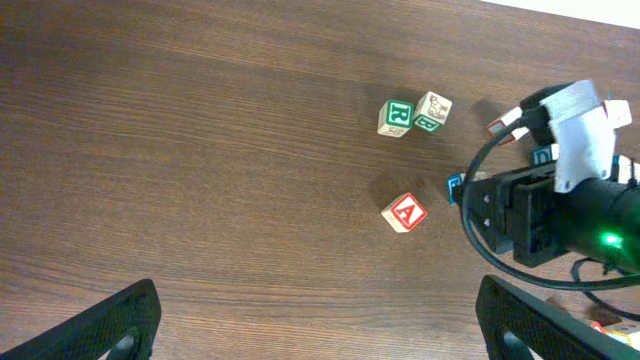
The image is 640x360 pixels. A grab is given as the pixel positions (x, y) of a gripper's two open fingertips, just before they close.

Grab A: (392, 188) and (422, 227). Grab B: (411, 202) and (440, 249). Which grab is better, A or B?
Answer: A

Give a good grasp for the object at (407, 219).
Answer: [[380, 186], [421, 241]]

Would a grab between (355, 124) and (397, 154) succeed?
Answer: No

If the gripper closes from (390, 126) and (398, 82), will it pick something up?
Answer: No

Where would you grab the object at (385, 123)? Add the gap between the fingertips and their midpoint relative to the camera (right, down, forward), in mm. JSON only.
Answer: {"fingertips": [[378, 103], [402, 143]], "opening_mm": 54, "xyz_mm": [80, -67, 378]}

